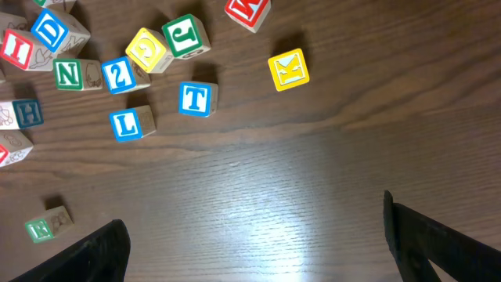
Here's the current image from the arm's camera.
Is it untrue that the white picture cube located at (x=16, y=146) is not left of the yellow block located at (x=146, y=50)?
yes

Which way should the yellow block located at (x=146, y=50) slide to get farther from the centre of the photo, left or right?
left

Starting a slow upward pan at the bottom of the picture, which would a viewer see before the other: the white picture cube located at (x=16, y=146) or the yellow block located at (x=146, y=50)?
the white picture cube

